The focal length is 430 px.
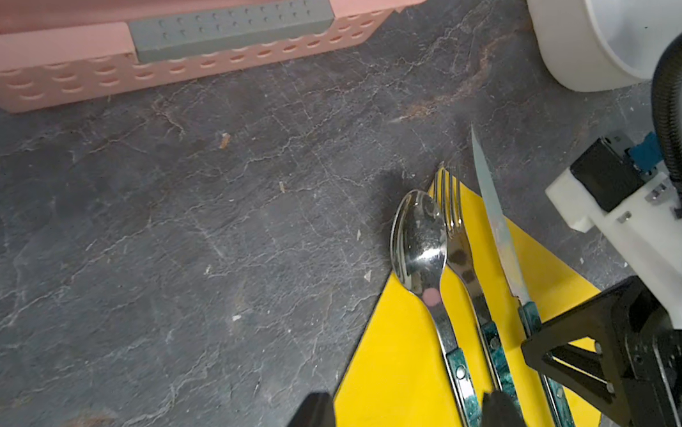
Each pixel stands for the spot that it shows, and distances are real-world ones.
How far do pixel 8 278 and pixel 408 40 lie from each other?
25.4cm

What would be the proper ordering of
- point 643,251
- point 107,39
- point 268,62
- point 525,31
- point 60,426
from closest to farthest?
1. point 107,39
2. point 643,251
3. point 60,426
4. point 268,62
5. point 525,31

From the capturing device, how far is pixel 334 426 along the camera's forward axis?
10.5cm

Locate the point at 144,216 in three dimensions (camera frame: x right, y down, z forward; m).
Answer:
(-0.097, 0.000, 0.237)

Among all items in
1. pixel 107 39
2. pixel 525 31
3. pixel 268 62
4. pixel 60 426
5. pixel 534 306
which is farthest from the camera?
pixel 525 31

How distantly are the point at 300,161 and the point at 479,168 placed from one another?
133 millimetres

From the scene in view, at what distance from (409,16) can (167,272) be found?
0.725 feet

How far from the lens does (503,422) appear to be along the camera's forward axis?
0.08 m

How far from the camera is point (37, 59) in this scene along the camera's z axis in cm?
15.5

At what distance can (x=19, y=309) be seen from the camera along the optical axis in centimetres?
21.9

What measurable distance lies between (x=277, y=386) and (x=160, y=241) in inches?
3.72

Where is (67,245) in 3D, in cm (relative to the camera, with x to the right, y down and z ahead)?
(-12.6, 1.2, 22.6)

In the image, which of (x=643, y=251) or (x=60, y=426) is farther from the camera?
(x=60, y=426)

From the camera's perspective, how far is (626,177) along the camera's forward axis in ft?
0.65

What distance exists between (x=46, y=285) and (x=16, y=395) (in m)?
0.04

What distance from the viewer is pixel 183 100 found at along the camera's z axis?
9.75 inches

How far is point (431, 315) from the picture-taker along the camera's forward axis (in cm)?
27.2

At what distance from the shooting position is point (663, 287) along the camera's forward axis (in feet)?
0.63

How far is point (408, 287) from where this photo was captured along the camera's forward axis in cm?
27.0

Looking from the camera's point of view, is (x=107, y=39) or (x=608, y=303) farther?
(x=608, y=303)

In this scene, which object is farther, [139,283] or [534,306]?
[534,306]

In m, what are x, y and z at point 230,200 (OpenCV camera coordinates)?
(-0.058, -0.008, 0.250)

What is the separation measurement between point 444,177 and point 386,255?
67 mm
